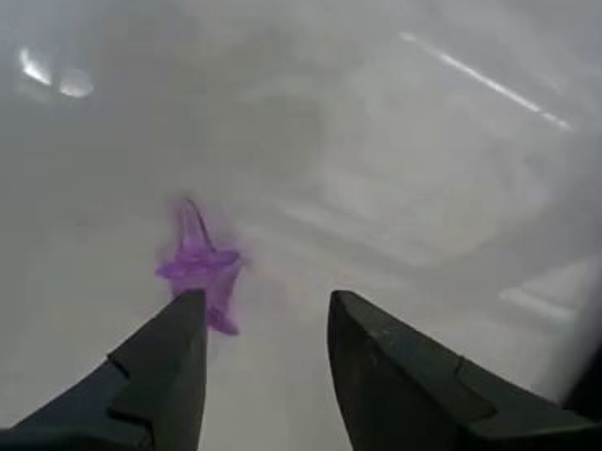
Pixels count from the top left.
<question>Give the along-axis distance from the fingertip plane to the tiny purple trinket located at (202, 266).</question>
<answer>4.6 cm in the pointing direction.</answer>
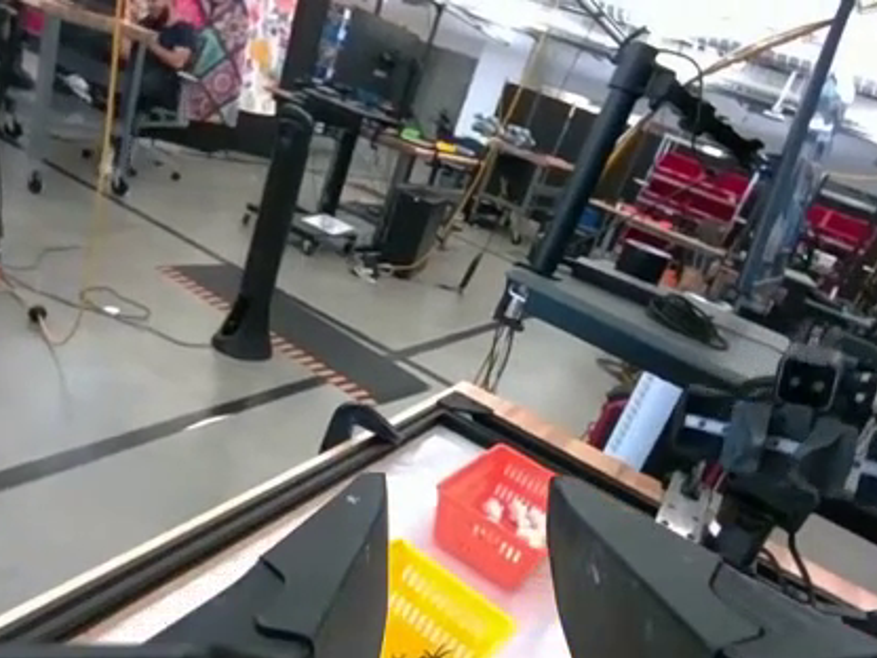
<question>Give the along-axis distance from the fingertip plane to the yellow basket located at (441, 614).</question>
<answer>31.3 cm in the pointing direction.</answer>
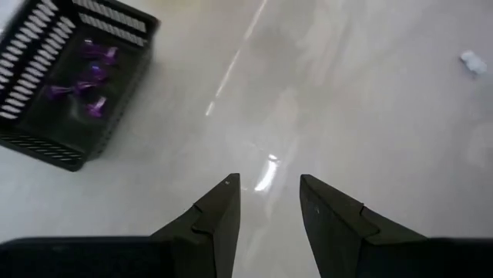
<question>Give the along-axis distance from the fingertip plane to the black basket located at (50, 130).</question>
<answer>13.9 cm in the pointing direction.</answer>
